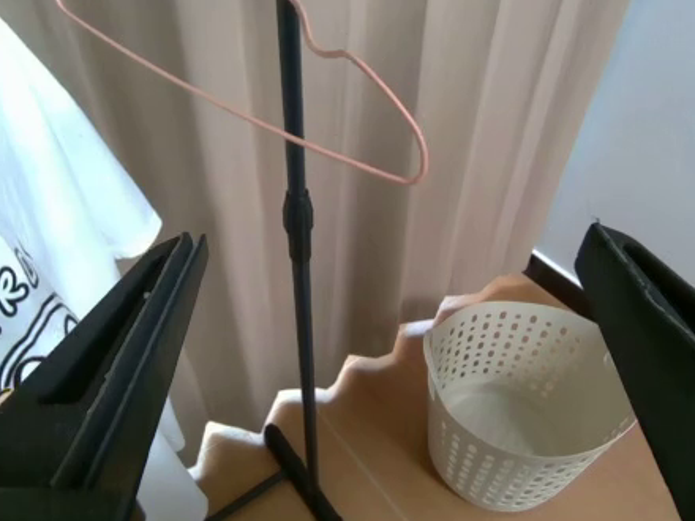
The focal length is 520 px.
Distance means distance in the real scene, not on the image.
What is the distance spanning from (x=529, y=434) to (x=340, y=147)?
2.862ft

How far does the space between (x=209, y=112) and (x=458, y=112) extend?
528 mm

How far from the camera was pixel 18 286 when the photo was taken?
0.427 metres

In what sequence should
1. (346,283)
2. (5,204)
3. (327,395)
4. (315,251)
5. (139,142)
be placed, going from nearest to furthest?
1. (5,204)
2. (139,142)
3. (315,251)
4. (346,283)
5. (327,395)

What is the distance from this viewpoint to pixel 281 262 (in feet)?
3.327

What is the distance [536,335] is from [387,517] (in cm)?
53.5

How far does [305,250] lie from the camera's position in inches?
24.07

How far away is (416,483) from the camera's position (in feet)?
3.894

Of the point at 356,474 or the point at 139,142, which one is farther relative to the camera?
the point at 356,474

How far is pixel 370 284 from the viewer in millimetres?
1209

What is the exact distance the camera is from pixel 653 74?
44.80 inches

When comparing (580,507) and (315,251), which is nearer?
(315,251)

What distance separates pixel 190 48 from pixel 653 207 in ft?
3.761

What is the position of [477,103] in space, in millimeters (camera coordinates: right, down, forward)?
(260, -313, 1031)

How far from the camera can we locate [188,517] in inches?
30.47

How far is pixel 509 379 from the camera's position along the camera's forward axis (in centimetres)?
131.6

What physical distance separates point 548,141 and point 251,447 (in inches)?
41.90

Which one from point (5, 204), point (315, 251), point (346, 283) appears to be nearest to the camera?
point (5, 204)

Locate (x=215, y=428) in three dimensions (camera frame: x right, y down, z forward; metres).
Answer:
(-0.322, 0.413, 1.261)

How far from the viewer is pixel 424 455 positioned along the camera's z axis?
4.070ft

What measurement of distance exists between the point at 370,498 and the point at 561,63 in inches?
41.72

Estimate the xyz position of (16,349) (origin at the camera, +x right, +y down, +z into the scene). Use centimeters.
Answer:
(-28.0, 7.6, 43.6)
